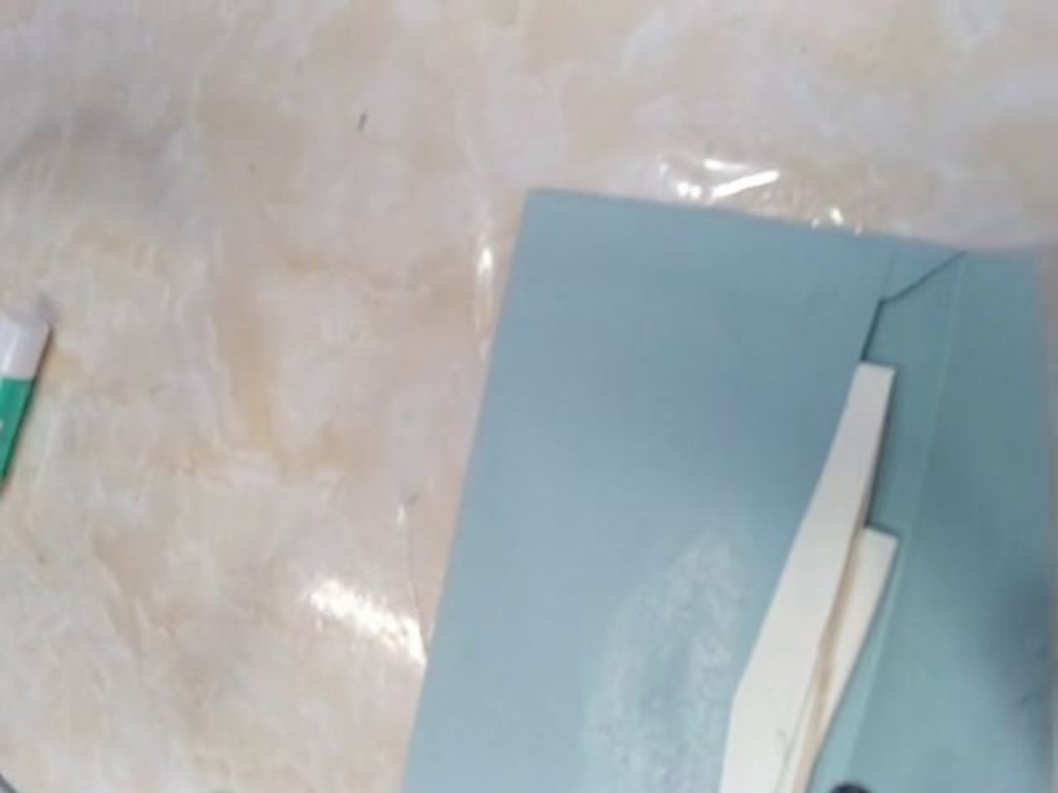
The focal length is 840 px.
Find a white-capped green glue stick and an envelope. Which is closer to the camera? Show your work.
White-capped green glue stick: pixel (23, 331), depth ≈ 30.7 cm
Envelope: pixel (678, 351), depth ≈ 19.9 cm
Depths: 19.9 < 30.7
Closer to the camera: envelope
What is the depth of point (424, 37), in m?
0.238
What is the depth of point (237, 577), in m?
0.258
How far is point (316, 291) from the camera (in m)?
0.250
